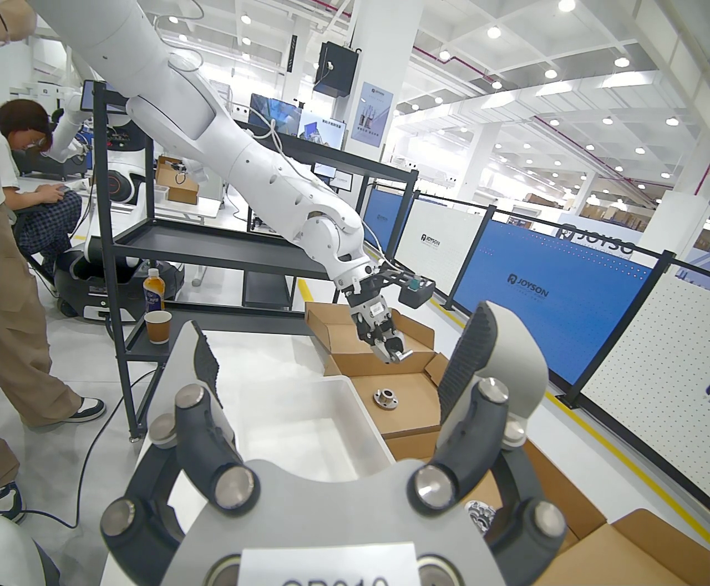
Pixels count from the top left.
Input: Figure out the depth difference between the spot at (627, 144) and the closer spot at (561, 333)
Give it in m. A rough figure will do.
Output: 2.6 m.
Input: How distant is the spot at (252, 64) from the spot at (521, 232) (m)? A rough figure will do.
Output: 5.8 m.
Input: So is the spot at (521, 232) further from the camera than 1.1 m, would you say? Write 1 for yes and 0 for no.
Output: 1
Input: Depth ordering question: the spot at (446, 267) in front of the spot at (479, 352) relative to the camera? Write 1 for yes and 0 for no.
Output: 0
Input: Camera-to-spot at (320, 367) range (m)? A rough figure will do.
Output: 0.6 m.
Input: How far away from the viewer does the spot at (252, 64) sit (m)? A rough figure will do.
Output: 4.9 m.
